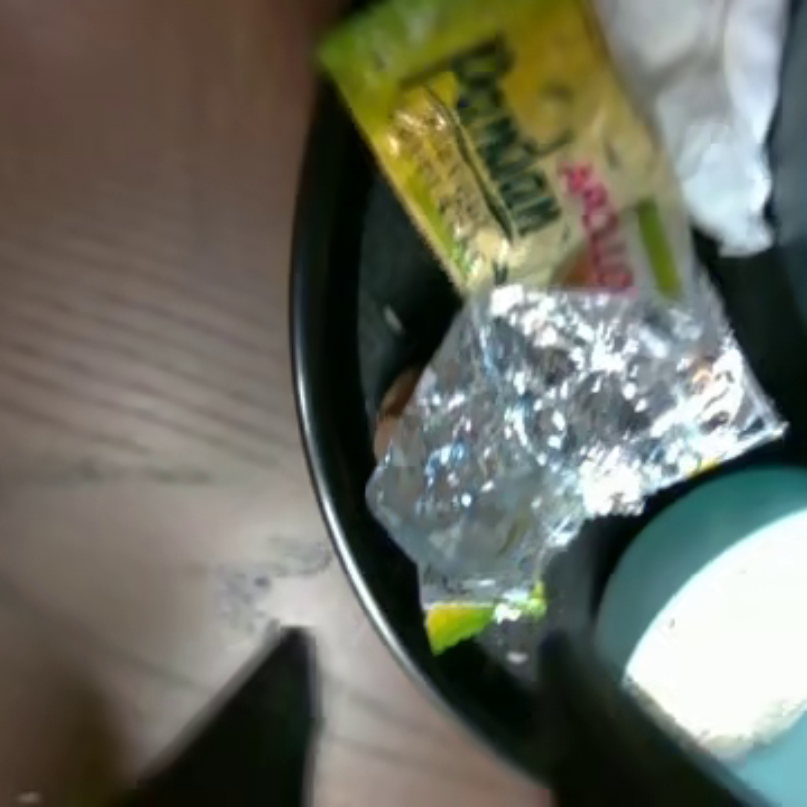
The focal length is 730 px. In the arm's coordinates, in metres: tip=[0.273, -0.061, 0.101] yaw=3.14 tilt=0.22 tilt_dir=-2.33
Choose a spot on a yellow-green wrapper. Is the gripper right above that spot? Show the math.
Yellow-green wrapper: pixel (505, 146)
Going straight down, the gripper lands at: (390, 519)
Error right in the picture: about 0.028 m
Error up in the picture: about 0.068 m
Picture right, in the arm's axes = (cos(yaw), sin(yaw)) = (cos(3.14), sin(3.14)) = (-1.000, 0.002)
Picture up, in the arm's axes = (-sin(yaw), cos(yaw)) = (-0.002, -1.000)
Move = error right * picture right + error up * picture up = 0.028 * (-1.000, 0.002) + 0.068 * (-0.002, -1.000) = (-0.028, -0.068) m
Target = tip + move = (0.273, -0.061) + (-0.028, -0.068) = (0.245, -0.129) m
Length of the move = sqrt((-0.028)^2 + (-0.068)^2) = 0.074 m
Lined up (within 0.02 m)? 0.074 >= 0.02, so no
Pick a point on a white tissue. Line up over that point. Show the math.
White tissue: pixel (707, 90)
Going straight down, the gripper lands at: (390, 519)
Error right in the picture: about 0.072 m
Error up in the picture: about 0.080 m
Picture right, in the arm's axes = (cos(yaw), sin(yaw)) = (cos(3.14), sin(3.14)) = (-1.000, 0.002)
Picture up, in the arm's axes = (-sin(yaw), cos(yaw)) = (-0.002, -1.000)
Move = error right * picture right + error up * picture up = 0.072 * (-1.000, 0.002) + 0.080 * (-0.002, -1.000) = (-0.072, -0.080) m
Target = tip + move = (0.273, -0.061) + (-0.072, -0.080) = (0.201, -0.141) m
Length of the move = sqrt((-0.072)^2 + (-0.080)^2) = 0.108 m
Already lined up (within 0.02 m)? 0.108 >= 0.02, so no
